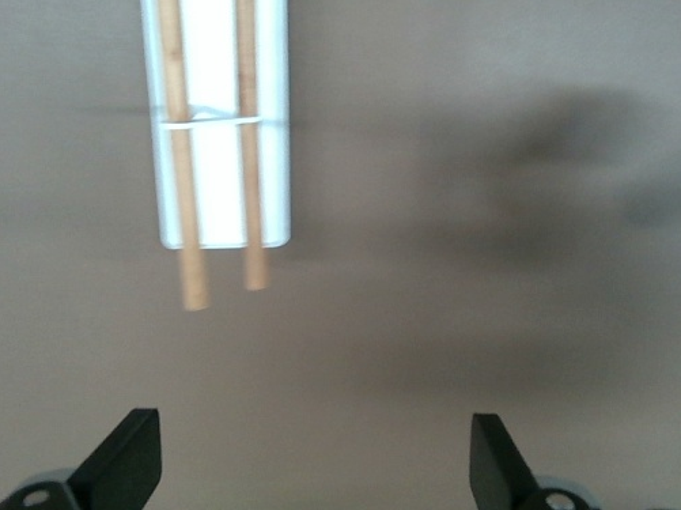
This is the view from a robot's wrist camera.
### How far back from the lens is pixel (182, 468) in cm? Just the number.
55.0

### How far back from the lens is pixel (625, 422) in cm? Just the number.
61.2

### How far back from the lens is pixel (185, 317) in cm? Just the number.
49.3

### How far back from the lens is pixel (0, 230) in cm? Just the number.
44.4

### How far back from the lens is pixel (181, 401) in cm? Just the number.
52.4

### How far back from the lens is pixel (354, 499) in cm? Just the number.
59.5

